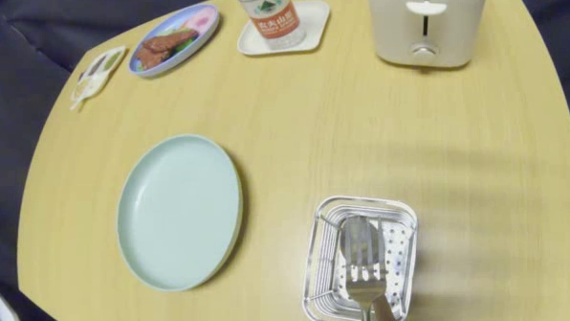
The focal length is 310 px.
Which is further into the scene, the surface at column 207, row 113 or the pale green plate seen at column 180, row 211? Reply in plain English. My answer is the surface at column 207, row 113.
What's the spatial distance between the surface at column 207, row 113 and the pale green plate seen at column 180, row 211 (millimeters)? Reply in plain English. They're about 161 mm apart.
Find the depth of the wooden table seen at column 347, row 113. I need it in millimeters. Reply in plain English. 363 mm, roughly.
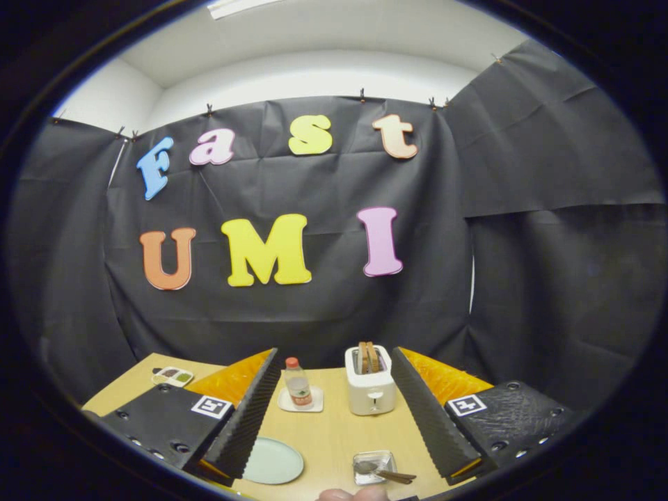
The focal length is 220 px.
Which is further into the scene, the toaster seen at column 370, row 380 or the small white dish seen at column 316, row 403? Reply in plain English. My answer is the small white dish.
What's the spatial distance between the surface at column 197, row 133 and the small white dish seen at column 316, row 403 (millimeters)? Reply in plain English. They're about 1425 mm apart.
Find the depth of the surface at column 232, row 191. I need it in millimeters. Reply in plain English. 846 mm, roughly.
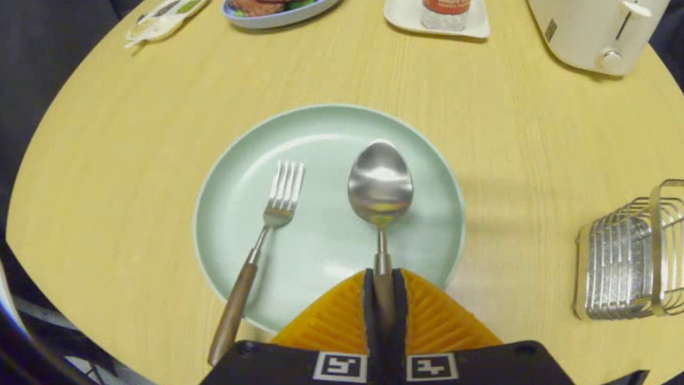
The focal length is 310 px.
Which is further into the scene, the plate seen at column 231, row 208 or the table seen at column 136, row 105? Reply in plain English. My answer is the table.
What's the spatial distance between the small white packet seen at column 164, row 18 and the plate seen at column 231, row 208 (millimeters)? Reply in plain English. They're about 488 mm apart.
Find the depth of the small white packet seen at column 164, row 18. I need it in millimeters. Reply in plain English. 418 mm, roughly.
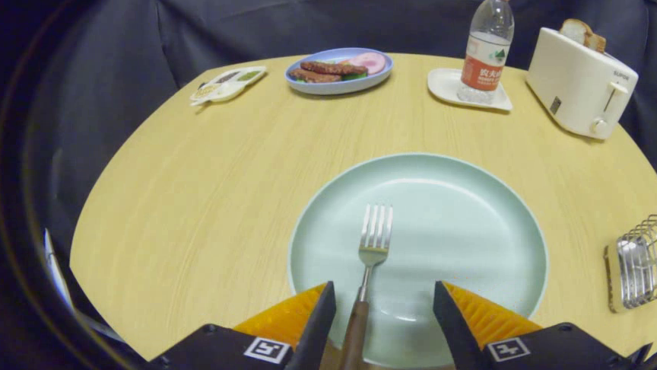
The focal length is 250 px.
Which is further into the scene, the tabletop seen at column 198, row 205 or the white coaster seen at column 445, row 86? Reply in plain English. My answer is the white coaster.
What's the spatial distance between the toaster seen at column 579, row 82 and the surface at column 263, row 101 (millimeters)? Reply in plain English. They're about 525 mm apart.
Find the depth of the pale green plate seen at column 457, row 221. I need it in millimeters. Reply in plain English. 193 mm, roughly.
